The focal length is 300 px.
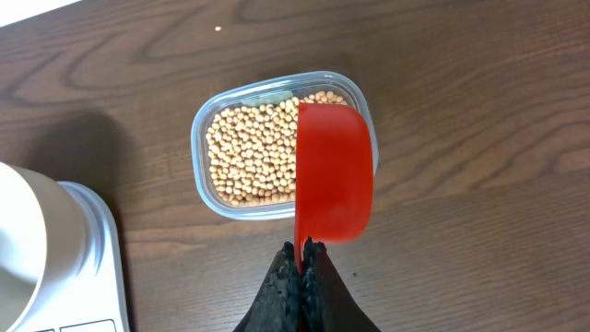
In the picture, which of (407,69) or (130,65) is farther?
(130,65)

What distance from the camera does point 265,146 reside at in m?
0.28

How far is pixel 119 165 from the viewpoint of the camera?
360mm

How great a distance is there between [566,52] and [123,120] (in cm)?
49.4

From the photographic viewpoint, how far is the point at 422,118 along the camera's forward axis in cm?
31.4

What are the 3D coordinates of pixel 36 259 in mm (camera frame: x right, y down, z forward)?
(-277, 103, 321)

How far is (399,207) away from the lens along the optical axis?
0.31 metres

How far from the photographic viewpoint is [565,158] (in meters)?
0.29

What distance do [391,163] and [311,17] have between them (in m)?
0.19

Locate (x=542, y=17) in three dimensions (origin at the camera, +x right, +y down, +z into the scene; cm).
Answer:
(26.0, -15.3, 30.8)

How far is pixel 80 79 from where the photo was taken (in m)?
0.38

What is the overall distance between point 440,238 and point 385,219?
2.18 inches

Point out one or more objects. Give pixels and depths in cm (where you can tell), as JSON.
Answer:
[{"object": "clear plastic tub", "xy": [196, 147]}, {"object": "red scoop", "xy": [334, 175], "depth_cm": 9.6}]

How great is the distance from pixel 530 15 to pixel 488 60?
0.06m

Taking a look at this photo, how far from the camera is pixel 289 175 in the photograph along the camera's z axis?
0.28 metres

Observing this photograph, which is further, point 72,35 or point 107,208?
point 72,35

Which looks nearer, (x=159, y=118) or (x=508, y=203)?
(x=508, y=203)

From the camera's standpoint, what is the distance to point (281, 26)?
35.0 cm
